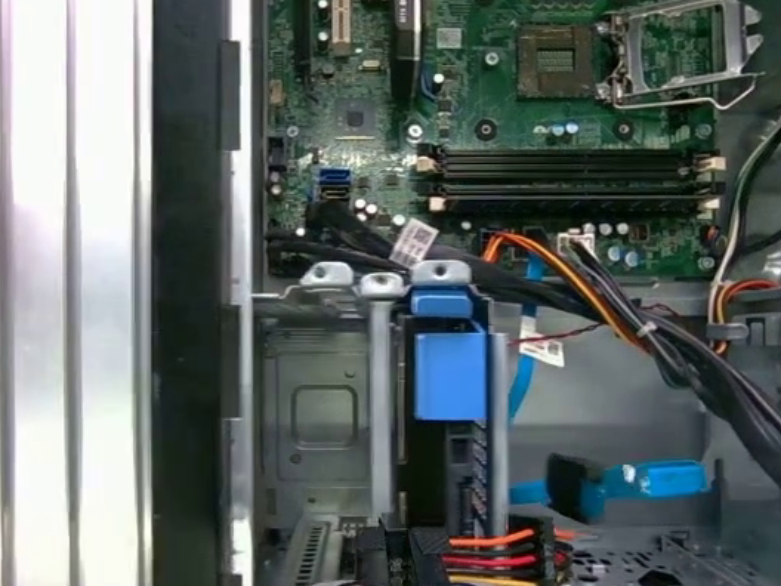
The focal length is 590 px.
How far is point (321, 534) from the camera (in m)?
0.30
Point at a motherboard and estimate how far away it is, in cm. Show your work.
Location: (438, 92)
Edges: (268, 122), (713, 122)
Span in pixels = 713 − 268 = 445 px
Physical span ≈ 24.1 cm
Distance = focal length × physical span / span in pixels = 590 × 24.1 / 445 = 32.0 cm
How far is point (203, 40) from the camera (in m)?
0.16
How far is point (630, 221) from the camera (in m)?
0.31
